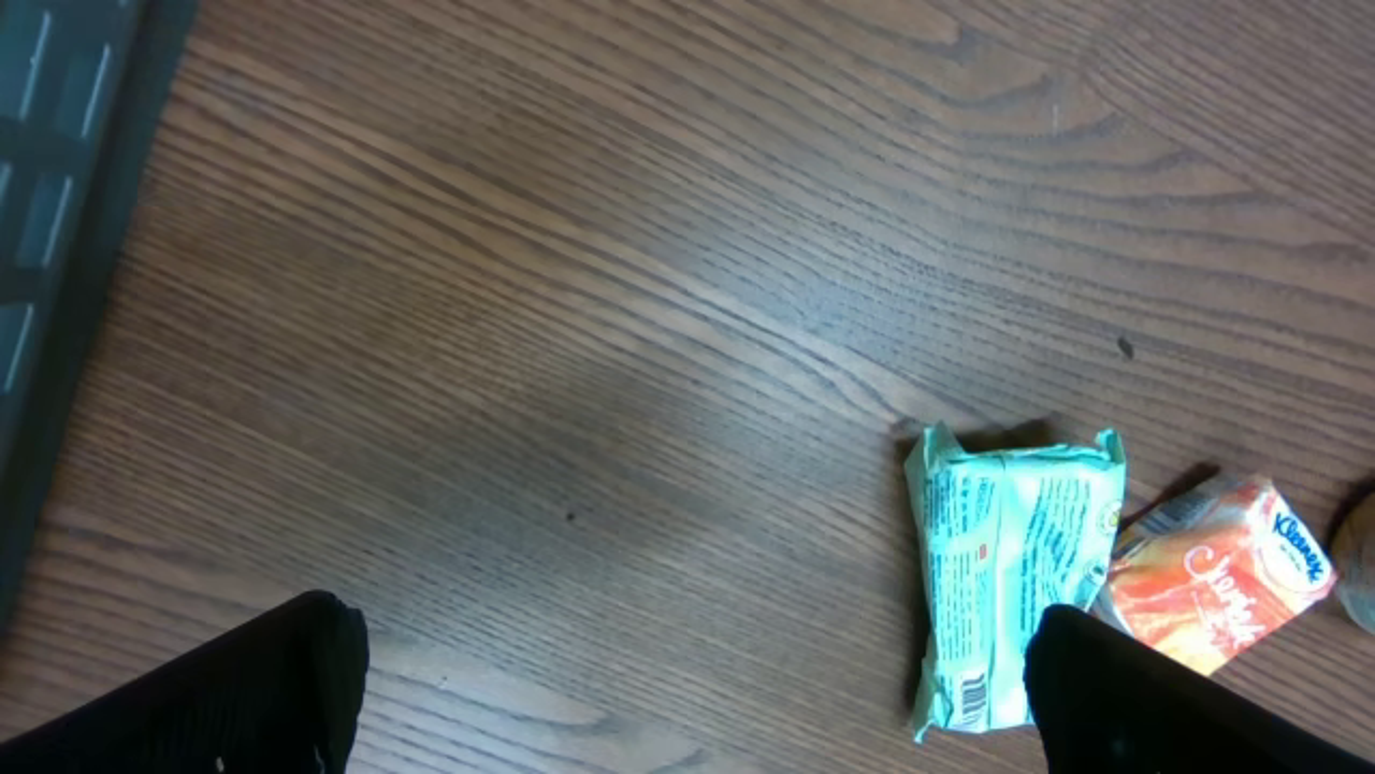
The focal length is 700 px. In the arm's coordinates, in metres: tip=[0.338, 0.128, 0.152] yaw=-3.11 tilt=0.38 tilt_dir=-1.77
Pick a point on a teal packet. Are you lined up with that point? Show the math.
Teal packet: at (1019, 508)
Spot straight below the gripper: (646, 443)
Error right in the picture ≈ 0.127 m
Error up in the picture ≈ -0.019 m
Picture right, in the arm's axes = (cos(yaw), sin(yaw)) = (cos(-3.11), sin(-3.11)) = (-1.000, -0.032)
Picture up, in the arm's axes = (-sin(yaw), cos(yaw)) = (0.032, -1.000)
Move = error right × picture right + error up × picture up = 0.127 × (-1.000, -0.032) + (-0.019) × (0.032, -1.000) = (-0.128, 0.015) m
New position = tip + move = (0.338, 0.128) + (-0.128, 0.015) = (0.210, 0.143) m
Distance to move = √((-0.128)² + 0.015²) = 0.129 m
Lined up (within 0.02 m)? 0.129 ≥ 0.02, so no
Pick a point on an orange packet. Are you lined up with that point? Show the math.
Orange packet: at (1219, 570)
Spot straight below the gripper: (646, 443)
Error right in the picture ≈ 0.206 m
Error up in the picture ≈ -0.043 m
Picture right, in the arm's axes = (cos(yaw), sin(yaw)) = (cos(-3.11), sin(-3.11)) = (-1.000, -0.032)
Picture up, in the arm's axes = (-sin(yaw), cos(yaw)) = (0.032, -1.000)
Move = error right × picture right + error up × picture up = 0.206 × (-1.000, -0.032) + (-0.043) × (0.032, -1.000) = (-0.207, 0.036) m
New position = tip + move = (0.338, 0.128) + (-0.207, 0.036) = (0.131, 0.164) m
Distance to move = √((-0.207)² + 0.036²) = 0.210 m
Lined up (within 0.02 m)? 0.210 ≥ 0.02, so no
